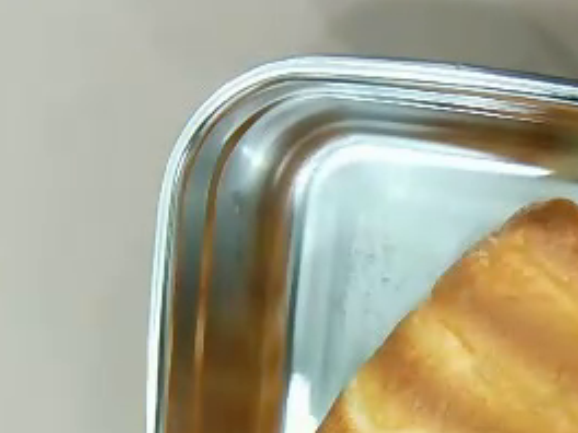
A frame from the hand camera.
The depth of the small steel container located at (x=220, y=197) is 6.6 inches.
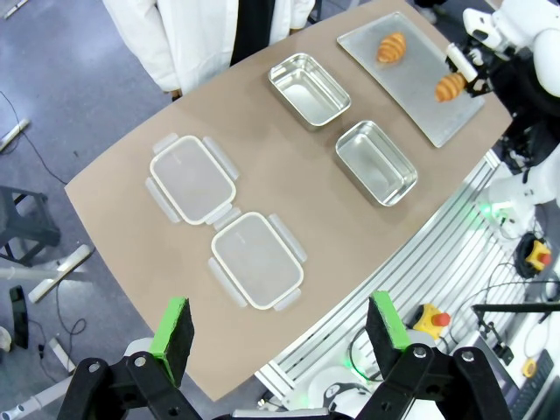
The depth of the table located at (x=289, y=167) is 27.5 inches.
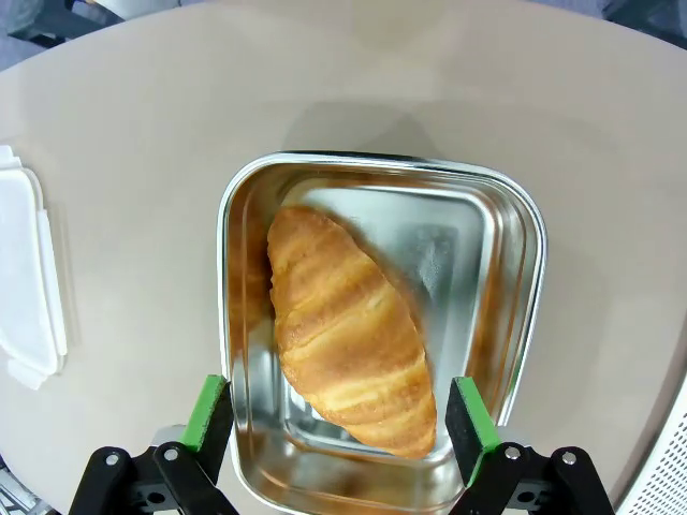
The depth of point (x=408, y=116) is 6.8 inches.
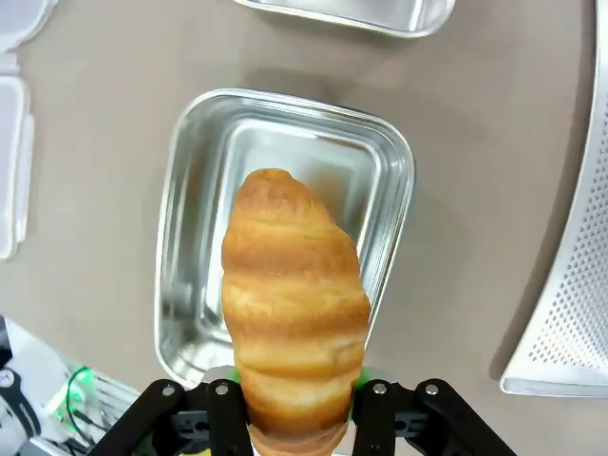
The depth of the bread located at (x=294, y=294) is 3.9 inches.
